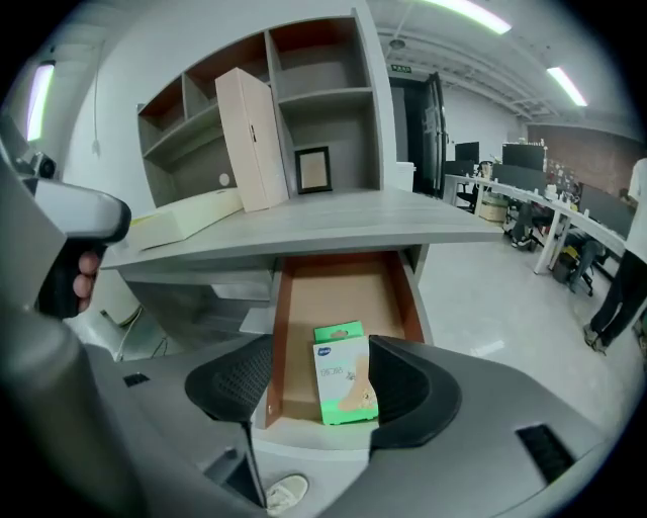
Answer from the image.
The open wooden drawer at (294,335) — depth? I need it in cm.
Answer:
20.5 cm
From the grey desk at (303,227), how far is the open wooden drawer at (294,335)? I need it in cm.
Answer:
15.3 cm
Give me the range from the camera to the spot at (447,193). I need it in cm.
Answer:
234.5 cm
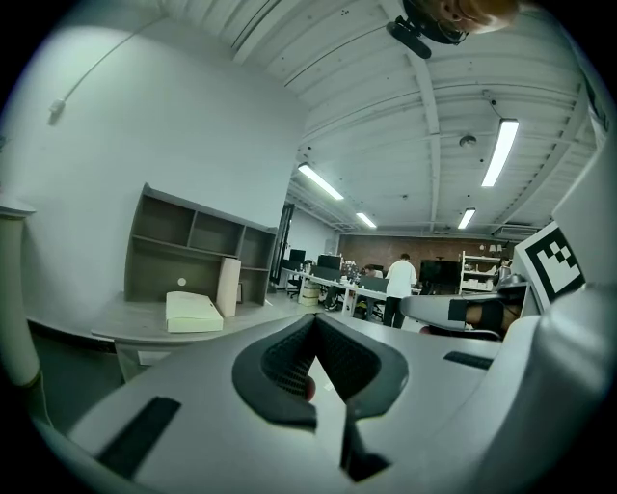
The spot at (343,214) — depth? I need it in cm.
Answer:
465.8 cm
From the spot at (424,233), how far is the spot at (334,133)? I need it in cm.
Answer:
429.6 cm
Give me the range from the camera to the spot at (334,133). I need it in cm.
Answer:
170.6 cm
